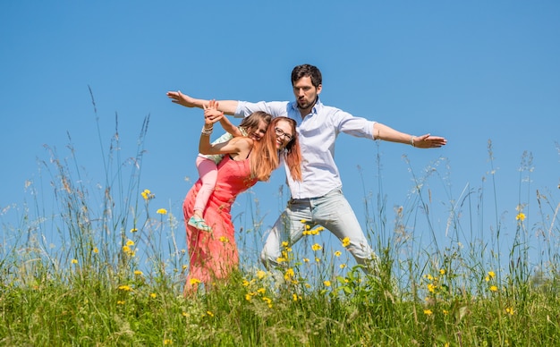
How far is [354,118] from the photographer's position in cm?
597

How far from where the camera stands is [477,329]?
14.2 feet

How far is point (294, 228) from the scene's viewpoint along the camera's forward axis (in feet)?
18.3

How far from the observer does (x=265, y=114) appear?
5.96 metres

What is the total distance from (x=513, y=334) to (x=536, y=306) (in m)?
0.56

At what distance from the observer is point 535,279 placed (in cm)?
494

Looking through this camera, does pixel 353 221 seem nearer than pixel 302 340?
No

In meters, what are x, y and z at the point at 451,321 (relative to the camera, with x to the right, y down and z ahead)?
(1.11, 0.96, 4.03)

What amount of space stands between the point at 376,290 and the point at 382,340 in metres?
0.47

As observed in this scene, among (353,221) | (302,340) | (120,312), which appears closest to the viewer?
(302,340)

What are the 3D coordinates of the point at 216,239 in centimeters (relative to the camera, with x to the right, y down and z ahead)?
(-56, 58, 546)

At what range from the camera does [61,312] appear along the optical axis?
4363 mm

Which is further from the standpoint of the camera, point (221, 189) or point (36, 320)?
point (221, 189)

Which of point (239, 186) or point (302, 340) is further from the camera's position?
point (239, 186)

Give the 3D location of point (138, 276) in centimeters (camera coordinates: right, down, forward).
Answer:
(-106, 77, 461)

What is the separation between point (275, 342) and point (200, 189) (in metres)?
2.49

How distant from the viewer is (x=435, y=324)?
4.07 m

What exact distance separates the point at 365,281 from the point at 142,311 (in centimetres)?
162

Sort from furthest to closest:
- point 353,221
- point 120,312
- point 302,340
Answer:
point 353,221
point 120,312
point 302,340

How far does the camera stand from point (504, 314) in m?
4.40

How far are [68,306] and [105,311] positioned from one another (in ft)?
0.94

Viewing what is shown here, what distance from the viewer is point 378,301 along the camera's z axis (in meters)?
4.36

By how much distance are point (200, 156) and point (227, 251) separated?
1091mm
